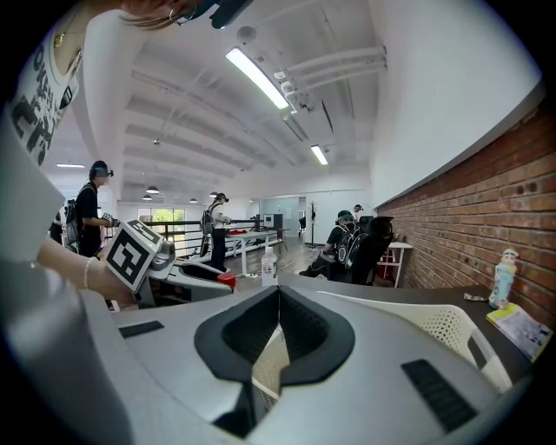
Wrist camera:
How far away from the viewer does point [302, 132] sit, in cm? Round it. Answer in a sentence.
The z-distance from the camera to point [302, 132] is 232 cm.

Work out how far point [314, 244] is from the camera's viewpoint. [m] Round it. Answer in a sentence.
The estimated depth of point [314, 244] from the camera is 5.01 m.

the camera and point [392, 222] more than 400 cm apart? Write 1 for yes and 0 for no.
0

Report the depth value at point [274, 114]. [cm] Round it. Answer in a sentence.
In this image, the depth of point [274, 114] is roughly 249 cm.

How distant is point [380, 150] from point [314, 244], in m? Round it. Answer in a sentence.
The distance separating point [314, 244] and point [380, 150] is roughly 3.82 m.

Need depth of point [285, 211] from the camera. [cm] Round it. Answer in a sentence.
Looking through the camera, point [285, 211] is about 536 cm away.

